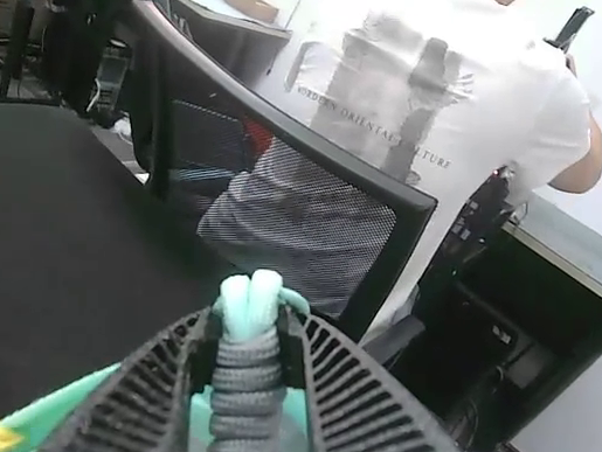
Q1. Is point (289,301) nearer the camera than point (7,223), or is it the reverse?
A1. point (289,301)

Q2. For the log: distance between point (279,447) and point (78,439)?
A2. 4.8 centimetres

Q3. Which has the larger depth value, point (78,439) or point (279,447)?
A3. point (279,447)

